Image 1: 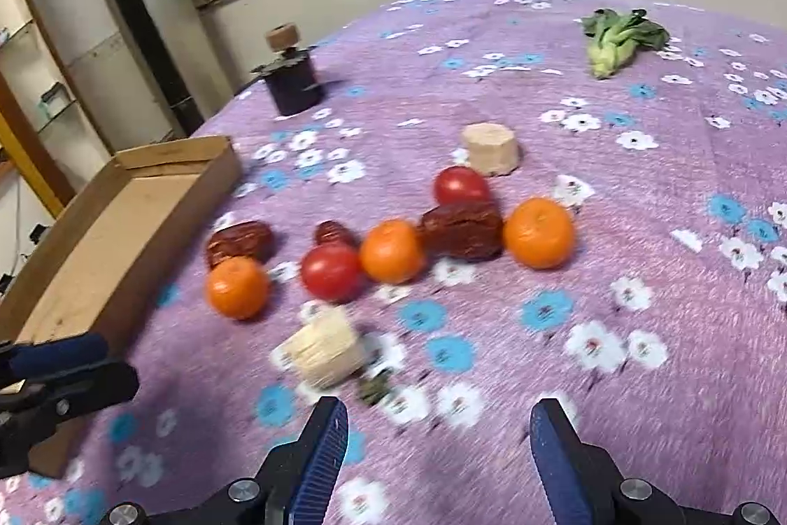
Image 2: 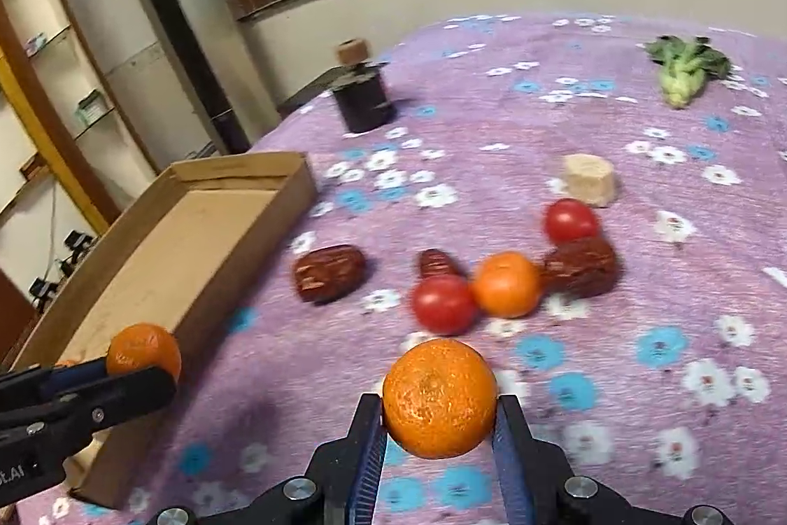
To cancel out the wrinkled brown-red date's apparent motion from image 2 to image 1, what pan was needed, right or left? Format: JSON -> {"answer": "right"}
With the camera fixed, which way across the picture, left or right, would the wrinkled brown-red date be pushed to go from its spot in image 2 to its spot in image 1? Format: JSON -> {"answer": "right"}
